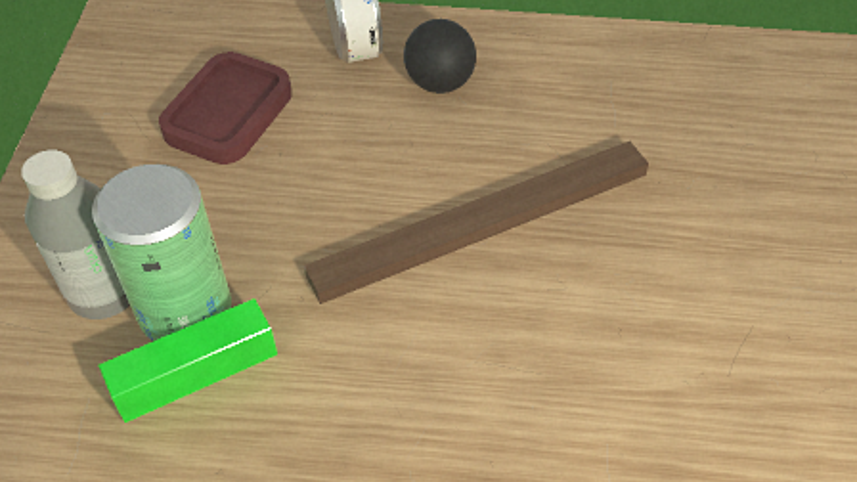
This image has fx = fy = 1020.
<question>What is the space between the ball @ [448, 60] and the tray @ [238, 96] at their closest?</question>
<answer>around 3.8 in</answer>
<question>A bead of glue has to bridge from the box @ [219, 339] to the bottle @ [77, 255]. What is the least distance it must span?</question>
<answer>around 2.3 in</answer>
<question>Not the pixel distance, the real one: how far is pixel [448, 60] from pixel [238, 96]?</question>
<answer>around 7.0 in</answer>
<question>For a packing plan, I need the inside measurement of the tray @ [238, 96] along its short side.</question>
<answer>around 2.3 in</answer>
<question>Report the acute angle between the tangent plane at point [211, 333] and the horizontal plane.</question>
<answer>around 0 degrees</answer>
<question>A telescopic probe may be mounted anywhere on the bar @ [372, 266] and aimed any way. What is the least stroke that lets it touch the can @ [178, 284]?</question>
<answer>around 2.2 in</answer>
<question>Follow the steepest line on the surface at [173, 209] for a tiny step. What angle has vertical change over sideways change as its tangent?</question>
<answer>around 1 degree</answer>
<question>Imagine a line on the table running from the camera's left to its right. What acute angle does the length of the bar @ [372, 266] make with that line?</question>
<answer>around 26 degrees</answer>
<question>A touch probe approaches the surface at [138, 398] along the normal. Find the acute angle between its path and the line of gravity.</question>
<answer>around 89 degrees</answer>
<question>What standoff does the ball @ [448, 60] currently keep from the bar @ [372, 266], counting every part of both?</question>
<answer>around 4.4 in</answer>
